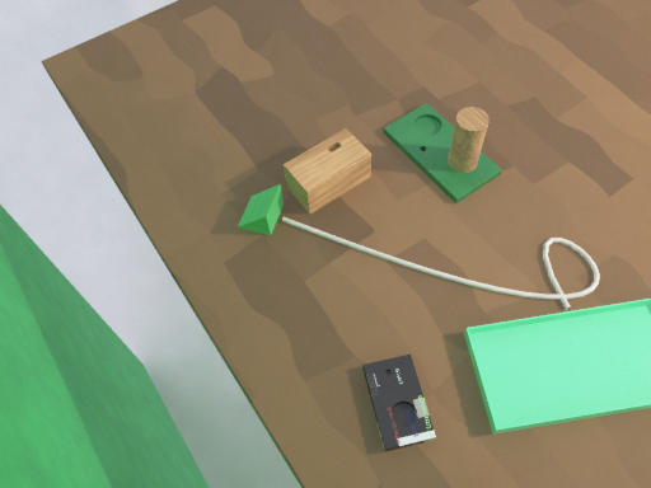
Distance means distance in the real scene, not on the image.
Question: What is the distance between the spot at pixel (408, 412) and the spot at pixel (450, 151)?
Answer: Approx. 28.2 centimeters

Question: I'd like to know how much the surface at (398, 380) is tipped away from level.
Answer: Approx. 1°

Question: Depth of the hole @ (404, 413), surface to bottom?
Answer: Approx. 0.7 centimeters

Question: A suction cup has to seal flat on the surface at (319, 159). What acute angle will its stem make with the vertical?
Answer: Approx. 0°

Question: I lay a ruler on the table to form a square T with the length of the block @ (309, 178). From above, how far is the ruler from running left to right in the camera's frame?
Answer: Approx. 59°

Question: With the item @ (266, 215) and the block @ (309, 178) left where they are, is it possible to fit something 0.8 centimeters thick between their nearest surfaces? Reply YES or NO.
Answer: YES

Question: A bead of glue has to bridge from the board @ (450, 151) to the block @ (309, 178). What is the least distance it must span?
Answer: Approx. 5.1 centimeters

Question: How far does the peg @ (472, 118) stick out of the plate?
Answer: Approx. 6.9 centimeters

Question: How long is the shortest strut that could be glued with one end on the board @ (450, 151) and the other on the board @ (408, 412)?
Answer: Approx. 18.4 centimeters

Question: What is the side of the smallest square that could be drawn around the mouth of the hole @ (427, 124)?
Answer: Approx. 3.3 centimeters

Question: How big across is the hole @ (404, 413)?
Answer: Approx. 2.3 centimeters

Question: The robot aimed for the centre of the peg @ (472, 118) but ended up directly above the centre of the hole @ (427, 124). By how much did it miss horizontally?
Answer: Approx. 6.4 centimeters

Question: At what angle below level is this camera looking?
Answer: Approx. 59°

